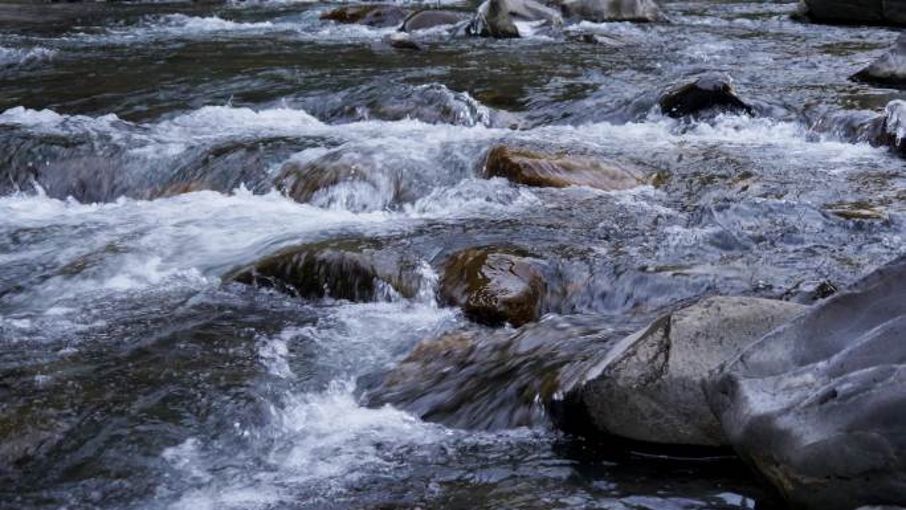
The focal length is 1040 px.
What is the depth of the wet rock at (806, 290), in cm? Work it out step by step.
Endpoints: (782, 295), (838, 289)
True span ≈ 26.3 cm
Apparent span = √((838 − 782)² + (295 − 289)²) = 56 px
Distance = focal length × true span / apparent span = 1040 × 26.3 / 56 = 488.4 cm
